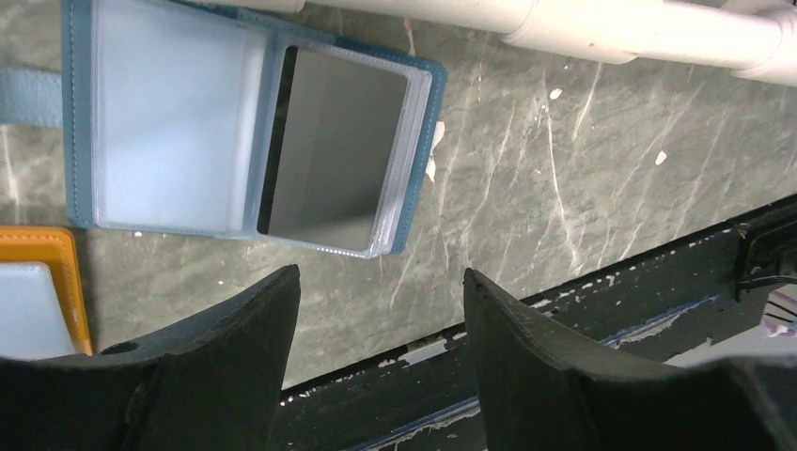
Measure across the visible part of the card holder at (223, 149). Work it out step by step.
True span ≈ 15.8 cm
Edges: (64, 106), (429, 146)
Span in the image = √((429 − 64)² + (146 − 106)²) = 367 px
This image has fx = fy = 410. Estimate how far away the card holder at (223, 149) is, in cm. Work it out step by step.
Depth = focal length × true span / span in the image = 410 × 15.8 / 367 = 17.7 cm
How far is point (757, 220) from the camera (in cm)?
34.4
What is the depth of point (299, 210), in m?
0.192
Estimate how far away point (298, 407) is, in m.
0.252
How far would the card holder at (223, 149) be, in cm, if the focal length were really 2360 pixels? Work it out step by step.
Depth = focal length × true span / span in the image = 2360 × 15.8 / 367 = 101.6 cm
